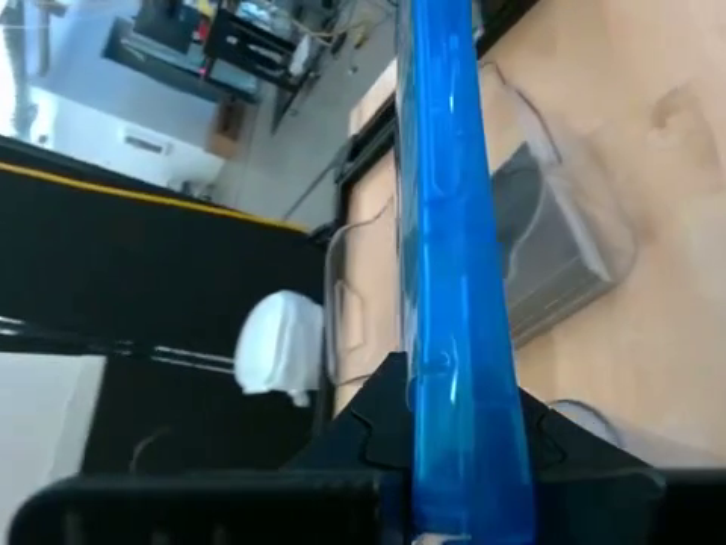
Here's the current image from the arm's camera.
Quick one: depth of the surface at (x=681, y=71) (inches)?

~12.8 inches.

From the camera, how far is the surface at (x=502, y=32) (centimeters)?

~52.7 centimeters.

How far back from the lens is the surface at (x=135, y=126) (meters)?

~4.921 meters.

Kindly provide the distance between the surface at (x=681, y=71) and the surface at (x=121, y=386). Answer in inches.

~80.1 inches.

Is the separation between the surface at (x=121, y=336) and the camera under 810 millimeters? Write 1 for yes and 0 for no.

0

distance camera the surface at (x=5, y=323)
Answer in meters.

~1.796 meters.

